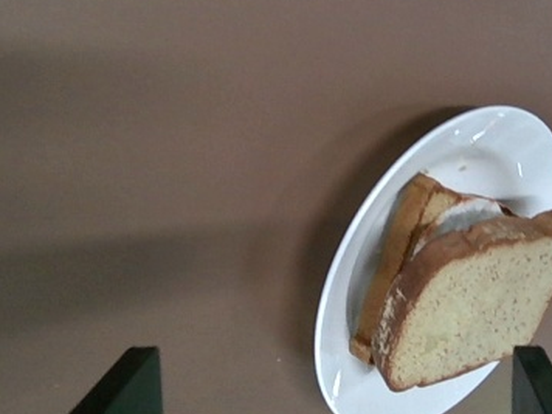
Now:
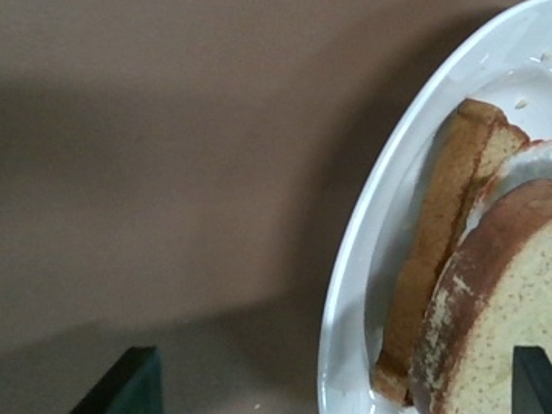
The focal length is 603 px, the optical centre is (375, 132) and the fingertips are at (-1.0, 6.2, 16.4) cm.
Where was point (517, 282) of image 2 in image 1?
[434, 294]
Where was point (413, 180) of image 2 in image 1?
[382, 222]
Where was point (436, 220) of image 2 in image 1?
[394, 250]
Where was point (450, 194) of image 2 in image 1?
[403, 234]
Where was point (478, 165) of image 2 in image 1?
[422, 216]
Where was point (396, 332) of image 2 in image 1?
[366, 319]
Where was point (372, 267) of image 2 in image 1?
[352, 279]
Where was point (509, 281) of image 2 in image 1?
[428, 293]
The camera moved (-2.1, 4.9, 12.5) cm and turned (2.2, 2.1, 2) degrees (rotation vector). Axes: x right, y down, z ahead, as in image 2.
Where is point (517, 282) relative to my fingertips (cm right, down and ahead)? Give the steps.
In image 1: (434, 294)
Lens distortion: small
With the camera's turn undone = (434, 294) rotated by (-2.2, -2.1, -2) degrees = (418, 317)
Disparity in x = 418 − 517 = -99 px
Pixels from centre = 418 − 375 = 43 px
Depth = (focal length × move right − pixels from centre × move ahead) ÷ disparity = (603 × (-2.1) − 43 × 12.5) ÷ (-99) = (-1266.3 − 537.5) ÷ (-99) = -1803.8 ÷ (-99) = 18.2 cm
Right of the camera = (x − centre x) × depth ÷ focal length = (517 − 375) × 18.2 ÷ 603 = 4.3 cm
Down from the camera = (y − centre y) × depth ÷ focal length = (282 − 132) × 18.2 ÷ 603 = 4.5 cm
Offset = (right, down, depth) − fingertips = (4.3, 4.5, 18.2) − (-1.0, 6.2, 16.4) = (5.3, -1.7, 1.8) cm
Between the fingers? no
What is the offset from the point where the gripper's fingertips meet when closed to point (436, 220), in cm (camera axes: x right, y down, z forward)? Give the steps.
In image 1: (394, 250)
Lens distortion: small
With the camera's turn undone = (394, 250) rotated by (-2.2, -2.1, -2) degrees = (377, 274)
Disparity in x = 377 − 436 = -59 px
Pixels from centre = 377 − 375 = 2 px
Depth = (focal length × move right − pixels from centre × move ahead) ÷ disparity = (603 × (-2.1) − 2 × 12.5) ÷ (-59) = (-1266.3 − 25) ÷ (-59) = -1291.3 ÷ (-59) = 21.9 cm
Right of the camera = (x − centre x) × depth ÷ focal length = (436 − 375) × 21.9 ÷ 603 = 2.2 cm
Down from the camera = (y − centre y) × depth ÷ focal length = (220 − 132) × 21.9 ÷ 603 = 3.2 cm
Offset = (right, down, depth) − fingertips = (2.2, 3.2, 21.9) − (-1.0, 6.2, 16.4) = (3.2, -3.0, 5.5) cm
Between the fingers? no
